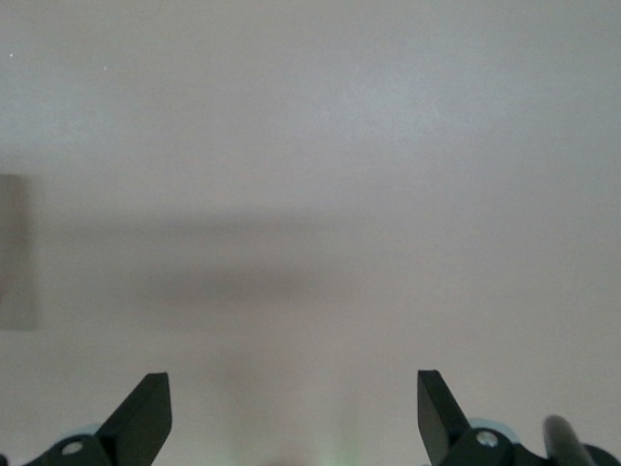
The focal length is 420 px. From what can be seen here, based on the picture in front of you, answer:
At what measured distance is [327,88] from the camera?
1.974 ft

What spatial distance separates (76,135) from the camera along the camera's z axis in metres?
0.636

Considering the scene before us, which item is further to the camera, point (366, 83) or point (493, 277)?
point (493, 277)

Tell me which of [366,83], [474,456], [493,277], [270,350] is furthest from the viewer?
[270,350]

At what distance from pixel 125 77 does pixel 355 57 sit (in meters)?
0.337

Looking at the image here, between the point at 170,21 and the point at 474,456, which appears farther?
the point at 170,21

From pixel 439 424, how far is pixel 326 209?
52.3 cm

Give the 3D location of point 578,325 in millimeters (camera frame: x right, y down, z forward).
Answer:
(420, 145, 645)

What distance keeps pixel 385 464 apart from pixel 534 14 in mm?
735

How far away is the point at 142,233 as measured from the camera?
66.0cm

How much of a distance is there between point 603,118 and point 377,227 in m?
0.360

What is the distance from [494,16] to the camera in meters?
0.569

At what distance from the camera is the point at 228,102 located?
0.614 m

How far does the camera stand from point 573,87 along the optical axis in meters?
0.580

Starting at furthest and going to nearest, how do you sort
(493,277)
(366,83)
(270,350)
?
(270,350) > (493,277) > (366,83)

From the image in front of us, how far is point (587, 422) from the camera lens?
2.214ft

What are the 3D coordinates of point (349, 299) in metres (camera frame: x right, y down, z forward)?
(0.061, 0.104, 0.660)

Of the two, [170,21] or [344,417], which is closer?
[170,21]

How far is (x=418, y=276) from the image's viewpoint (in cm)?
64.6

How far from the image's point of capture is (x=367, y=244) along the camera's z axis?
64.2 centimetres

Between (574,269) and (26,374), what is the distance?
35.68 inches

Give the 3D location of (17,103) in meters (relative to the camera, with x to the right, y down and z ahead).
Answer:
(-0.438, -0.194, 0.633)

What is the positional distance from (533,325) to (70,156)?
76.3 cm
